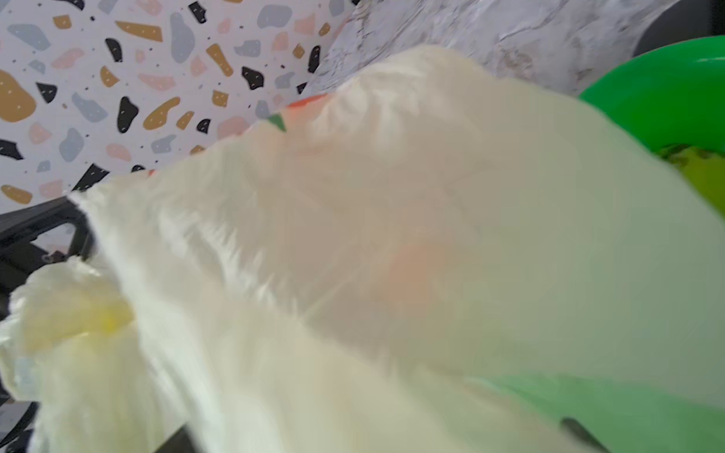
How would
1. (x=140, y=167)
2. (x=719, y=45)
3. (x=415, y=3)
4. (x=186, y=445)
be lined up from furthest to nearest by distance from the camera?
(x=140, y=167), (x=415, y=3), (x=719, y=45), (x=186, y=445)

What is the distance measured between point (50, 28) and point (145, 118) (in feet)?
0.477

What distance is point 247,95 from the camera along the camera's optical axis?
2.250 feet

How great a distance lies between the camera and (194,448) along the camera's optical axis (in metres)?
0.091

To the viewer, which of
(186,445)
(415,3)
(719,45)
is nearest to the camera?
(186,445)

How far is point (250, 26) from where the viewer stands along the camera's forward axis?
2.122ft

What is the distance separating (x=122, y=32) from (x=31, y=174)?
0.746ft

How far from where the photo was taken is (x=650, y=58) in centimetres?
20.2

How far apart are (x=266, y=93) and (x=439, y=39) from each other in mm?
346

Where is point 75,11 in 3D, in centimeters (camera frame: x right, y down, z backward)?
(-38.0, -26.8, -53.3)

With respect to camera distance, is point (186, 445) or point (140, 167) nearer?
point (186, 445)

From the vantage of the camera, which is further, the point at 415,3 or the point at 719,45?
the point at 415,3

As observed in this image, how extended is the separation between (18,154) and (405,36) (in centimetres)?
55.3

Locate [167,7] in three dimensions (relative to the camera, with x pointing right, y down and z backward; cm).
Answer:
(-28.4, -30.1, -58.1)

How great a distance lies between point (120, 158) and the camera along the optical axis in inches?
24.53

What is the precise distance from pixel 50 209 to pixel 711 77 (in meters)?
0.353

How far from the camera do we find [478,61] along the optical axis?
42.1 cm

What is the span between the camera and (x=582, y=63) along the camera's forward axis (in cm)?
33.7

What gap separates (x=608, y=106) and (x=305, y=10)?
59.8 cm

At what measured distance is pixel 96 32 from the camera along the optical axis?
0.552 meters

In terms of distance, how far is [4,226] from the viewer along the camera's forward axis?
8.69 inches

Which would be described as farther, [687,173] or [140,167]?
[140,167]

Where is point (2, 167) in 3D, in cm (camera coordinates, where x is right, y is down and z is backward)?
(-48.8, -7.6, -55.5)
